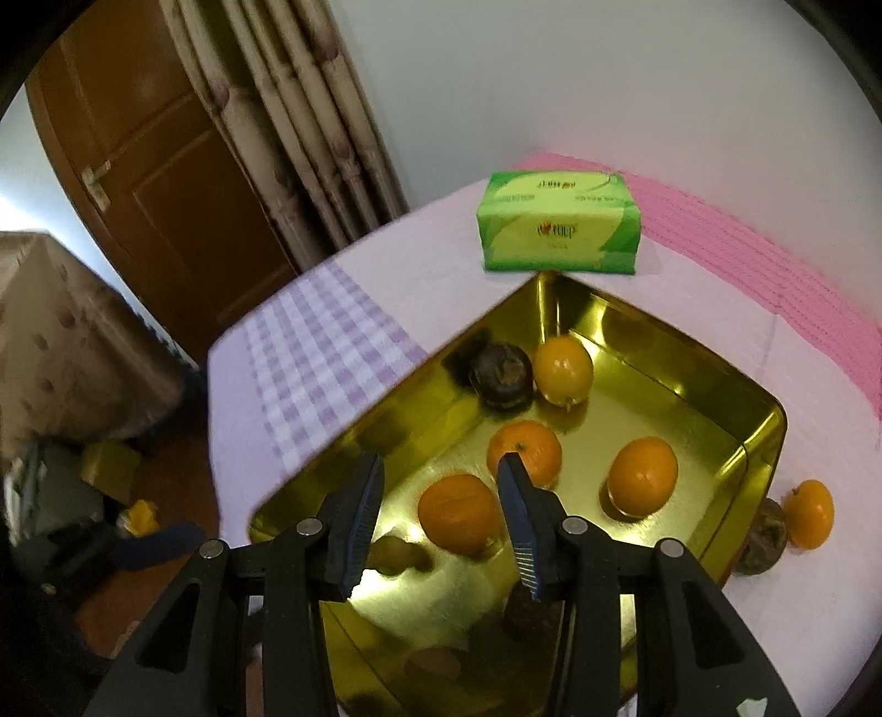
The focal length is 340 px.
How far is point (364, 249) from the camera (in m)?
0.385
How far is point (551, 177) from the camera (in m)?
0.259
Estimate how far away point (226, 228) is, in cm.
92.5
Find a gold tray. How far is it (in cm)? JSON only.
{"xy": [660, 381], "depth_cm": 18.3}
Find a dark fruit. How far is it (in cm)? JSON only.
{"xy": [500, 374], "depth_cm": 19.0}
